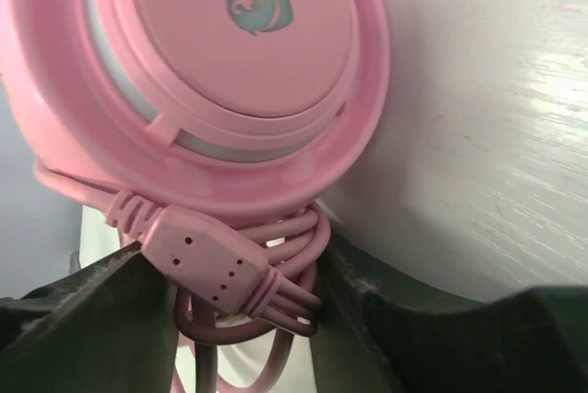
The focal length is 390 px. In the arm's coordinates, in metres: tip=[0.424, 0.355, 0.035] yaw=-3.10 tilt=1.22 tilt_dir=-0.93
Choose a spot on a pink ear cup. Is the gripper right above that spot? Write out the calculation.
Pink ear cup: at (232, 53)
Going straight down, the gripper lands at: (289, 221)
Error right in the image ~ 0.059 m (measured in the arm's xy plane; from this camera angle, the point appears left of the landing spot)
Error up in the image ~ 0.043 m
Image right, in the arm's axes = (cos(yaw), sin(yaw)) = (cos(-3.10), sin(-3.10)) = (-0.999, -0.042)
Image up, in the arm's axes = (-sin(yaw), cos(yaw)) = (0.042, -0.999)
Move = error right * image right + error up * image up = 0.059 * (-0.999, -0.042) + 0.043 * (0.042, -0.999) = (-0.057, -0.045) m
Goal = tip + move = (0.424, 0.355) + (-0.057, -0.045) = (0.367, 0.310) m
Distance to move = sqrt((-0.057)**2 + (-0.045)**2) = 0.073 m
Lined up (within 0.02 m)? 0.073 >= 0.02, so no
